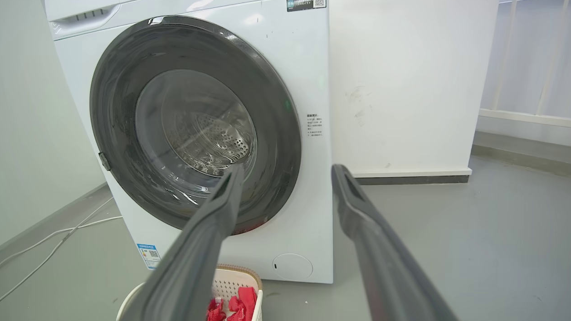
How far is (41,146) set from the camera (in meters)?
0.995

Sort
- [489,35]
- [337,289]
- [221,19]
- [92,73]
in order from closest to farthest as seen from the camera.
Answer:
[221,19] → [92,73] → [337,289] → [489,35]

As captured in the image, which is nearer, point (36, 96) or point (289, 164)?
point (289, 164)

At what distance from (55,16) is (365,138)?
1.080 m

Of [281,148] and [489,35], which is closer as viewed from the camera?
[281,148]

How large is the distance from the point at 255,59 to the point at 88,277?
0.981 m

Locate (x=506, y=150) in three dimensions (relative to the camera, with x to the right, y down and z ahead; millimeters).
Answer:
(1270, -58, 1246)

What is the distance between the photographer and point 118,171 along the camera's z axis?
0.539 metres

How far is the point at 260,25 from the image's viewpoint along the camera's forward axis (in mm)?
394

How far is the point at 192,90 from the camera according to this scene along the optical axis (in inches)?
19.00

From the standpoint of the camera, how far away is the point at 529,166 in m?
1.139

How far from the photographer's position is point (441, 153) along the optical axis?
103.3 centimetres

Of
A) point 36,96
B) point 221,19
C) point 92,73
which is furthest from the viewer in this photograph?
point 36,96

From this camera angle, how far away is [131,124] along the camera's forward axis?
1.697 feet

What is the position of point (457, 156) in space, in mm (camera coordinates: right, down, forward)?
(804, -21, 1031)

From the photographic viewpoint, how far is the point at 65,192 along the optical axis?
1.107 metres

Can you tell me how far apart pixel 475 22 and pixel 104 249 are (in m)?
1.732

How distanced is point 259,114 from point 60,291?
3.144 ft

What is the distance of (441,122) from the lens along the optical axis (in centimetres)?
98.0

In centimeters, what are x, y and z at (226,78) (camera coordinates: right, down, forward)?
(-11.3, -15.6, 42.0)

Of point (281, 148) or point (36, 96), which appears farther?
point (36, 96)

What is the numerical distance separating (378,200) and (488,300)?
506 millimetres

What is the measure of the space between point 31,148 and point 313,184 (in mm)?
1311
